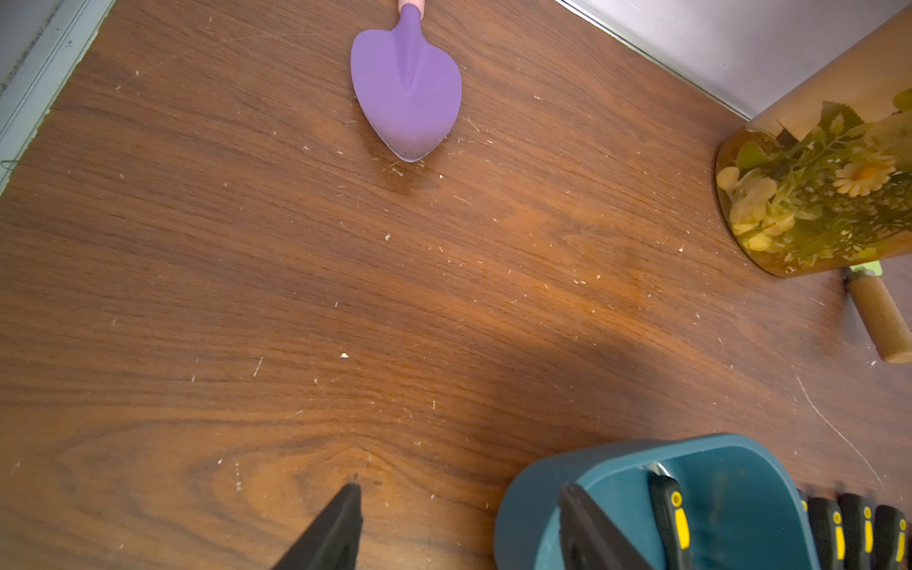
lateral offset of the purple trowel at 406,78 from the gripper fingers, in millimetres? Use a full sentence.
The TCP must translate sideways to align with the purple trowel at 406,78, by 33 mm left.

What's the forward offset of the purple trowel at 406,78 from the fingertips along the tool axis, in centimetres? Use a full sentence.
Along where the gripper points, the separation between its tips and the purple trowel at 406,78 is 19.1 cm.

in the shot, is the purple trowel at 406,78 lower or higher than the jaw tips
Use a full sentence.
The purple trowel at 406,78 is higher in the shot.

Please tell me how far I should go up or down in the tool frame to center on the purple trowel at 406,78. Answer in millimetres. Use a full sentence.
The TCP, moving up or down in the end effector's frame to center on the purple trowel at 406,78, needs to go 120 mm up.

